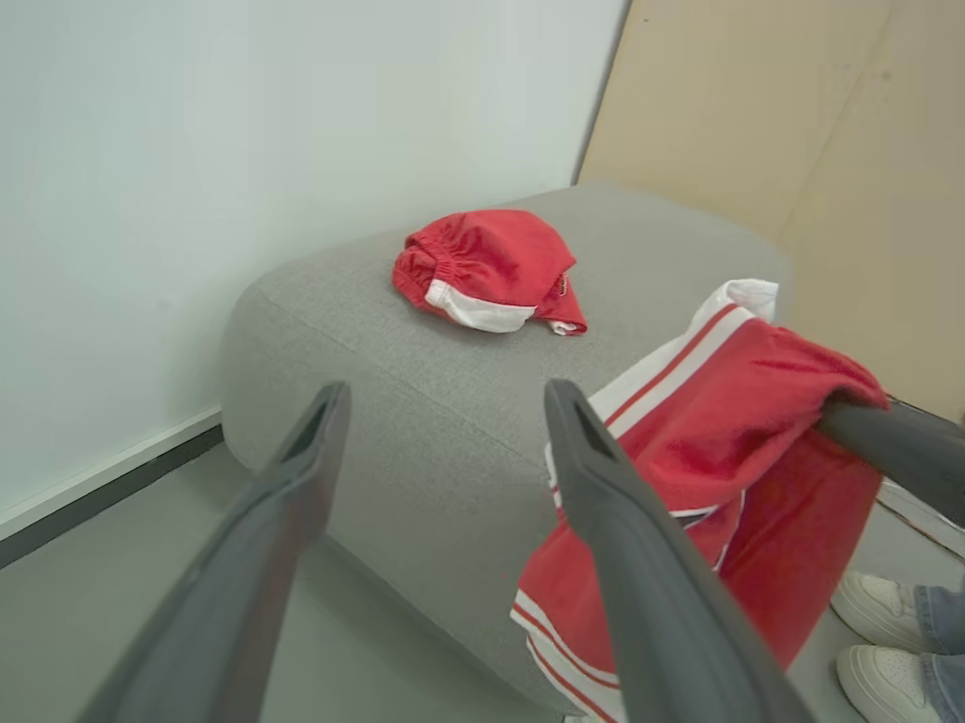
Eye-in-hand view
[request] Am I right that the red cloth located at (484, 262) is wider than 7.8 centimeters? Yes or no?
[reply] Yes
